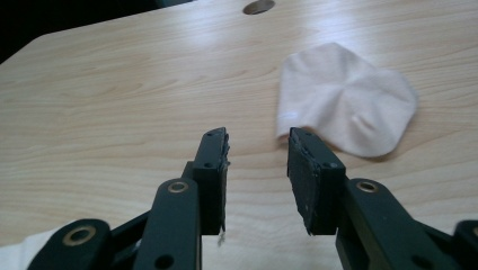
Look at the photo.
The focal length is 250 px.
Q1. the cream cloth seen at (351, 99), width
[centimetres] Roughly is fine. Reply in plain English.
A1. Around 10 cm across.

